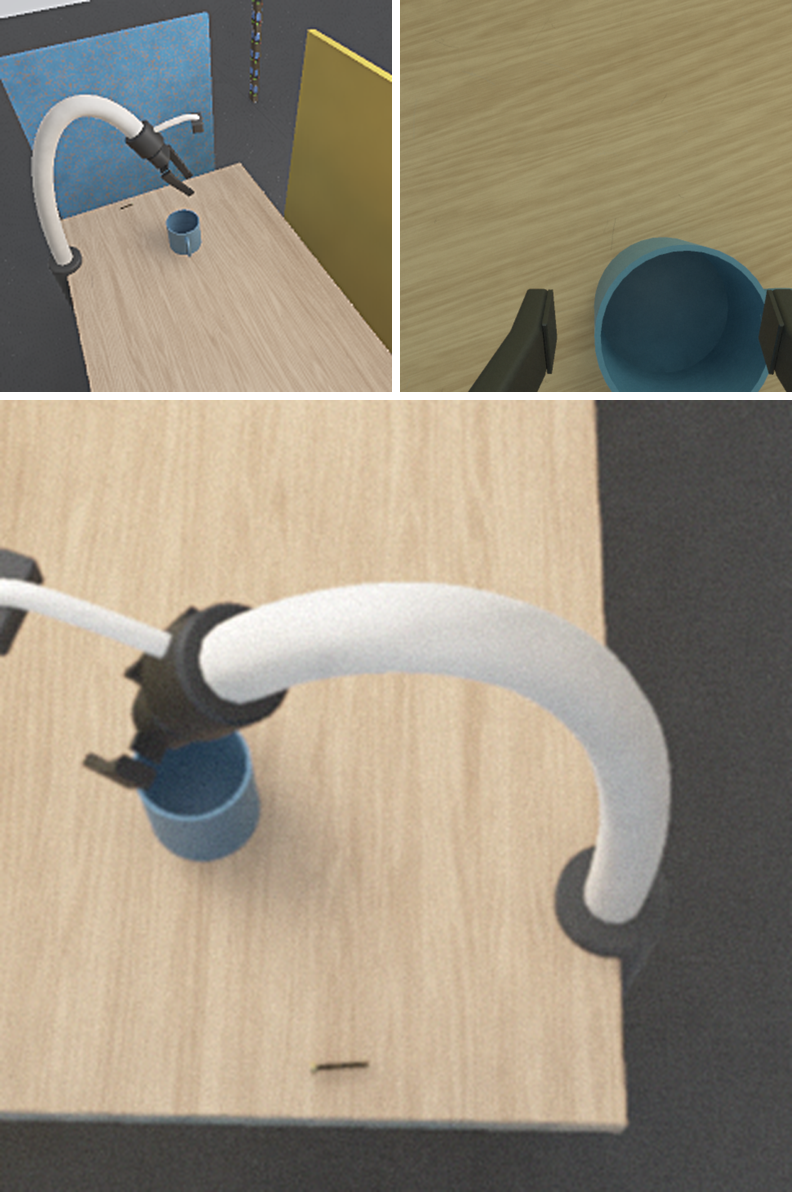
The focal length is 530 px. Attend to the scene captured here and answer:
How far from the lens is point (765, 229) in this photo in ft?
1.139

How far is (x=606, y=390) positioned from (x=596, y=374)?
0.039ft

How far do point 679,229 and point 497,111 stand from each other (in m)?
0.141

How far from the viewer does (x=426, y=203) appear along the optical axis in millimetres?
347

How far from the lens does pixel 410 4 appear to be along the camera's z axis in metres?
0.351

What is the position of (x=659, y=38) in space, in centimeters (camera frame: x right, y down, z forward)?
(4.2, -10.4, 35.1)

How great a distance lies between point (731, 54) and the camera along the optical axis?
1.152ft

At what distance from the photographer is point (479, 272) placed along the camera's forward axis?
34.5 centimetres

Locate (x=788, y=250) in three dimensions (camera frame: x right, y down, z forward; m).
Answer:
(0.127, 0.037, 0.347)

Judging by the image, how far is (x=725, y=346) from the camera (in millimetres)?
322

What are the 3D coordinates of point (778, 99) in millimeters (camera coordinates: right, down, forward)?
(122, -64, 350)

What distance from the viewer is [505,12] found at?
351 millimetres

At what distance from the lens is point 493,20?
35.1 centimetres

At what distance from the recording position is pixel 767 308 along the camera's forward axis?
0.487 ft
